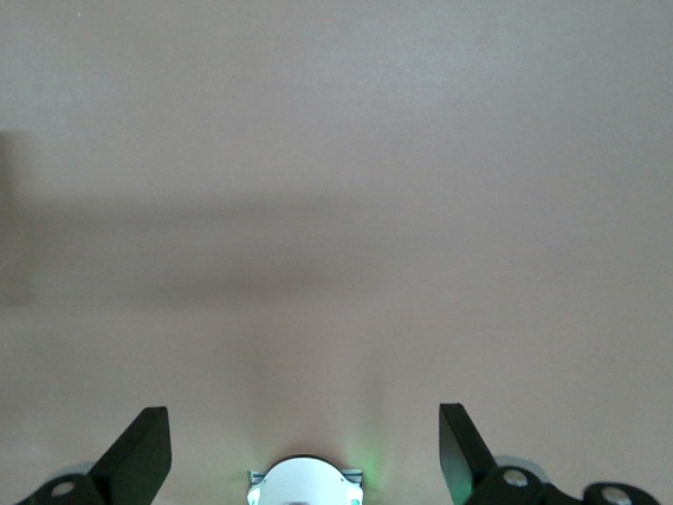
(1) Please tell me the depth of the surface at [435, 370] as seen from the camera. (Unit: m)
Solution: 0.691 m
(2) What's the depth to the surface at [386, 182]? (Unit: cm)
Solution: 61.4 cm
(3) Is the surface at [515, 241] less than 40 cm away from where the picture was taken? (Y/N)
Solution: N
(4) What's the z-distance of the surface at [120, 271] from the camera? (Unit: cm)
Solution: 66.3 cm
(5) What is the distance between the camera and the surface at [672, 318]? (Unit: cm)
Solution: 65.6 cm
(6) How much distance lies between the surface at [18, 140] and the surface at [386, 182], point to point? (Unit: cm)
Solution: 50.3 cm
